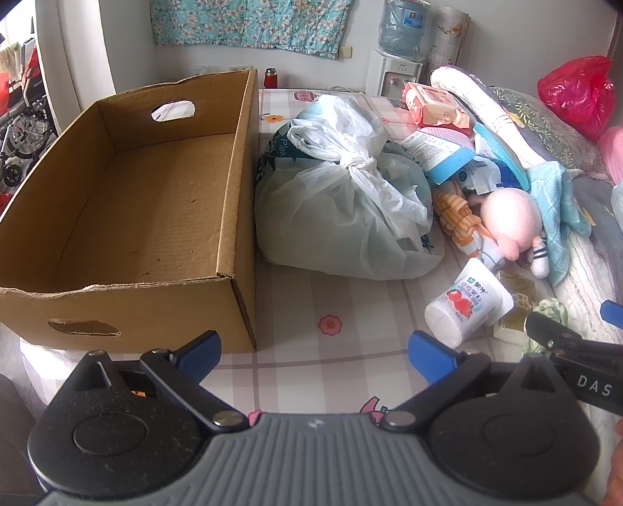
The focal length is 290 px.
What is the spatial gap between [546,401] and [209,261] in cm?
30.3

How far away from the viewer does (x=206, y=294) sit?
0.16m

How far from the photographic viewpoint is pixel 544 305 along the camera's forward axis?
9.06 inches

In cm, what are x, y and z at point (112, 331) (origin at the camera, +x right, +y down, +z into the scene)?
(-15.6, 5.9, 18.4)

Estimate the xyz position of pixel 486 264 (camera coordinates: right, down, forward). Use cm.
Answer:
(20.0, 1.2, 29.2)

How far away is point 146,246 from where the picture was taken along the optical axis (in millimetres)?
308

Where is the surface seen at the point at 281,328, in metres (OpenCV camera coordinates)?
(-0.027, 0.069, 0.262)

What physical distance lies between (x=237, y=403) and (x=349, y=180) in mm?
220

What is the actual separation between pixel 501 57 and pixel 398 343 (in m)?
2.31

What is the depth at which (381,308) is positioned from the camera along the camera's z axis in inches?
10.96

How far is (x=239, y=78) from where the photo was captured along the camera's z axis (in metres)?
0.39

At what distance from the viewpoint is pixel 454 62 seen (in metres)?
1.45

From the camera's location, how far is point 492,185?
1.061ft

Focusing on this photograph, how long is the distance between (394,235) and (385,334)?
0.10 meters

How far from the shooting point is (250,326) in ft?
0.66

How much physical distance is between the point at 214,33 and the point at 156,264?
5.962ft

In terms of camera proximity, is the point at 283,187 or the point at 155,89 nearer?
the point at 283,187

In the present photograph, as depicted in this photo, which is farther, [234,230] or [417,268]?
[417,268]

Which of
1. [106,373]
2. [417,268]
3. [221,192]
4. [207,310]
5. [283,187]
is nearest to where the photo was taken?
[106,373]

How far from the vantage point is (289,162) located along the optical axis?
28.5 centimetres

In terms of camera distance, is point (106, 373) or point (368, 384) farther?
point (368, 384)

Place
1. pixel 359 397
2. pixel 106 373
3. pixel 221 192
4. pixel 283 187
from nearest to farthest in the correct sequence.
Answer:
pixel 106 373, pixel 359 397, pixel 283 187, pixel 221 192

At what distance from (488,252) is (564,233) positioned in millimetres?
140
